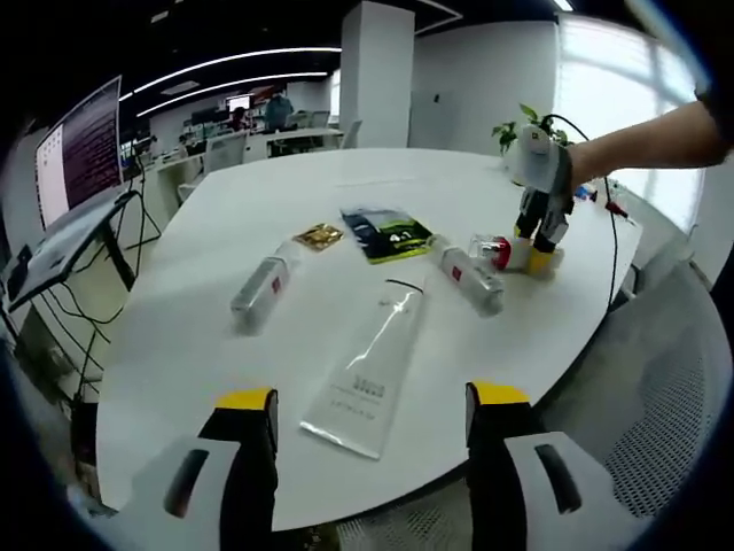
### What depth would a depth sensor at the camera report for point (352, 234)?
377 mm

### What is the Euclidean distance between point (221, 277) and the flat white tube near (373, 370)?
239 mm

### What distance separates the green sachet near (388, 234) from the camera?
369 mm

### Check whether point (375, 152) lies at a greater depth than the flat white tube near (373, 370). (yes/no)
yes

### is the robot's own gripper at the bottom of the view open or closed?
it's open, with a wide gap between the two fingers.

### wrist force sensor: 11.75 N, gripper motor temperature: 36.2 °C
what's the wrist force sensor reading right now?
the wrist force sensor reads 11.75 N.

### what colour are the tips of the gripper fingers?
the tips are yellow.

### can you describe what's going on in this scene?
it's an office with a big white table that has a few packets, bottles and a tube lying on it. on the right, someone's arm reaches in with a hand-held gripper near an item with a red part. there's a monitor on the left, and people and desks in the background.

